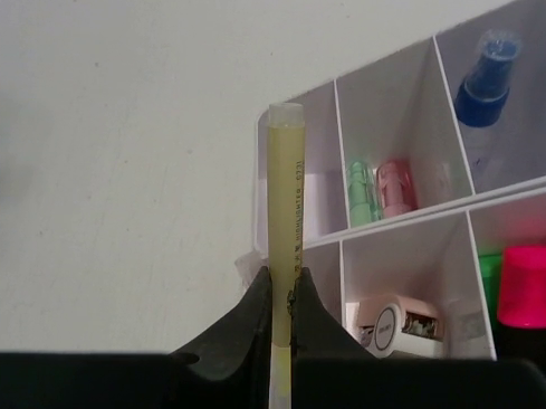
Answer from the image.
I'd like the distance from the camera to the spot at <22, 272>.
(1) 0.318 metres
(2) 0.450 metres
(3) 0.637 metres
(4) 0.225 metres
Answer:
1
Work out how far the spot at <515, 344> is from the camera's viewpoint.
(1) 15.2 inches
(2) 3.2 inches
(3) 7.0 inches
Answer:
3
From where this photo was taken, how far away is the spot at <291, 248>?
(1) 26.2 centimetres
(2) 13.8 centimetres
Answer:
2
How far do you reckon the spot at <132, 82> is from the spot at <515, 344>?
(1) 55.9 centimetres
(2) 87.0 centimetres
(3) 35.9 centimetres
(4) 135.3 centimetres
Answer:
3
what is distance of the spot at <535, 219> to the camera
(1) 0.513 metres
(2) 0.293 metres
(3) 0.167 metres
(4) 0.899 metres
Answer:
3
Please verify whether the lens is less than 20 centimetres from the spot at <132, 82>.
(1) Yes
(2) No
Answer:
2
